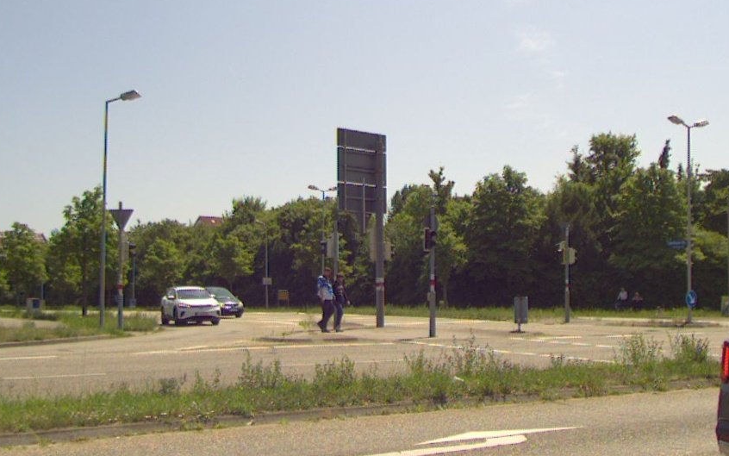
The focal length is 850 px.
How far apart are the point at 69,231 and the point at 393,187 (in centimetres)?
4309

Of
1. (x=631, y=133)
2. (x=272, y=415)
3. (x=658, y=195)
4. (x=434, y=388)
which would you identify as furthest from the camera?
(x=631, y=133)

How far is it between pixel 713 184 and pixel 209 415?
6139cm

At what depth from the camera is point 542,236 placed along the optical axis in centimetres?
6149

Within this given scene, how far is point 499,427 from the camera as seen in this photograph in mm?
8428

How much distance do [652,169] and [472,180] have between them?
1256 centimetres

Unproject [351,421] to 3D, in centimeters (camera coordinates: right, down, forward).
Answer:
(-14, 191, 865)

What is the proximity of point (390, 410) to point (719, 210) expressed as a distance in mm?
59309

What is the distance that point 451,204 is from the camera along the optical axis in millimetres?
69622

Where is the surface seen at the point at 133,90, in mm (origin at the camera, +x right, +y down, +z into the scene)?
(-7333, -4190, 26915)

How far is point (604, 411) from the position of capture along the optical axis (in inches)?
378

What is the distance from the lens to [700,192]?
64602mm

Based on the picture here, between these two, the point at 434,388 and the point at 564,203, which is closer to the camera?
the point at 434,388

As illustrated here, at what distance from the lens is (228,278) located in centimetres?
7510

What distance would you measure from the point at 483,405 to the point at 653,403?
220cm

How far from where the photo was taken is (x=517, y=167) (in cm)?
6342

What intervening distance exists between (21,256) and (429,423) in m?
47.7

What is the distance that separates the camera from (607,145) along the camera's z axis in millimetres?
69454

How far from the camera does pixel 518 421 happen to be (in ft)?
28.9

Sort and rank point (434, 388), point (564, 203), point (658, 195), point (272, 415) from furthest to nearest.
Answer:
point (564, 203)
point (658, 195)
point (434, 388)
point (272, 415)

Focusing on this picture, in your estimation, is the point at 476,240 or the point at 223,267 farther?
the point at 223,267

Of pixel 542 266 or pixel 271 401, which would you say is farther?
pixel 542 266

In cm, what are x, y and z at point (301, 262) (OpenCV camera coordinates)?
(-580, 306, 7755)
